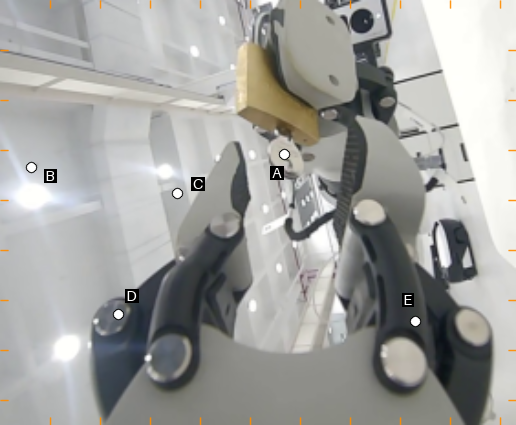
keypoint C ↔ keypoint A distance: 4.68 m
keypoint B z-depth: 3.02 m
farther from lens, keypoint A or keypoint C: keypoint C
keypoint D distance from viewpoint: 0.08 m
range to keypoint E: 0.07 m
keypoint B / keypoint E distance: 3.67 m
